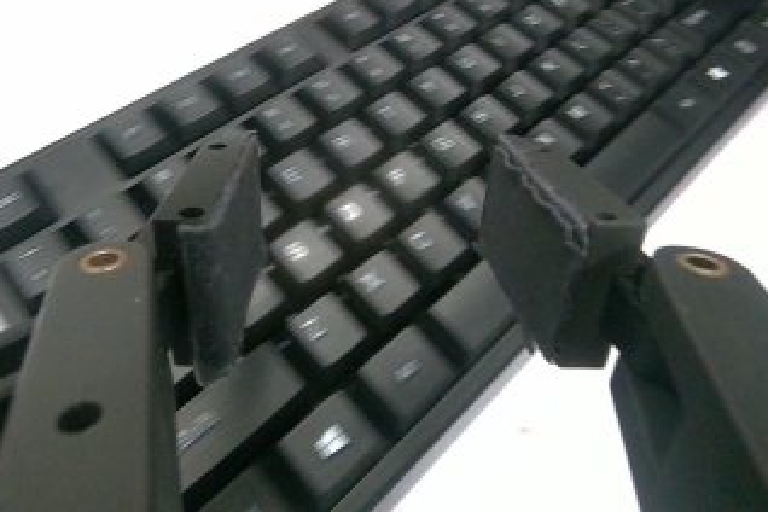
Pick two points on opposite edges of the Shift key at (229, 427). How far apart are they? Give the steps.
True size ~ 1.7 cm
Opposite edges: (198, 393), (252, 452)
Apparent size = sqrt((252 - 198)**2 + (452 - 393)**2) = 80 px
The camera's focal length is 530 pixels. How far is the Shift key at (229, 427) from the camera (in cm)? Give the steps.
Depth = focal length * true size / apparent size = 530 * 1.7 / 80 = 11.3 cm
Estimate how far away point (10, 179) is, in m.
0.14
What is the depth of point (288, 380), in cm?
11.8
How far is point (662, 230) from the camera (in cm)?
17.3
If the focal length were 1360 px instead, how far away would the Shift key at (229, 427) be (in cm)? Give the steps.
Depth = focal length * true size / apparent size = 1360 * 1.7 / 80 = 28.9 cm
